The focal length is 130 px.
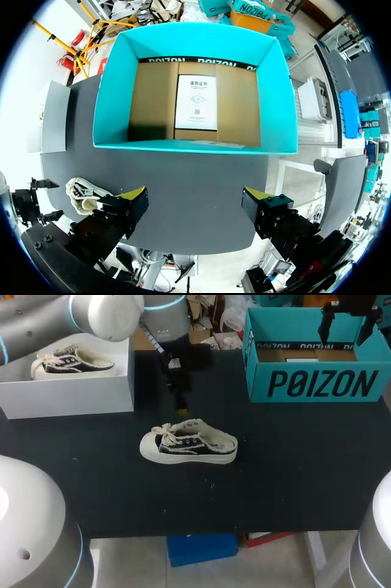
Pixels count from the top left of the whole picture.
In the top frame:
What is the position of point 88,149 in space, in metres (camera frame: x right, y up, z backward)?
(-0.386, -0.019, -0.347)

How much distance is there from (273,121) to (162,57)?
35.9 centimetres

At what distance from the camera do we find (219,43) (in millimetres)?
251

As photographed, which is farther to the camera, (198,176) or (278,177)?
(278,177)

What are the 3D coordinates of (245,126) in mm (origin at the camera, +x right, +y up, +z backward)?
(143, 52, -343)

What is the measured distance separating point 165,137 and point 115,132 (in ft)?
0.45

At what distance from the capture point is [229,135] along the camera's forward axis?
34.5 cm

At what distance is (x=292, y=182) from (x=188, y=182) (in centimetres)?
137.7

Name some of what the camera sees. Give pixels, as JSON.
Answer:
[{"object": "teal shoebox", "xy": [182, 145]}]

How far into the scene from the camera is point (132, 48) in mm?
260

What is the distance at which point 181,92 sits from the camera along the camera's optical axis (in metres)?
0.34

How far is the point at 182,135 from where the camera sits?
0.35m

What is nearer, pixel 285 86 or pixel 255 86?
pixel 285 86

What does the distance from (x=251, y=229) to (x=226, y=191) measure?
0.645 feet

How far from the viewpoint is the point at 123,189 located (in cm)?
34.9

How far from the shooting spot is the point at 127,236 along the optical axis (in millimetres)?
63

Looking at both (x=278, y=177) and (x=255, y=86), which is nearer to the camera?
(x=255, y=86)

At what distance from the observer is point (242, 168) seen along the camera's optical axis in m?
0.35
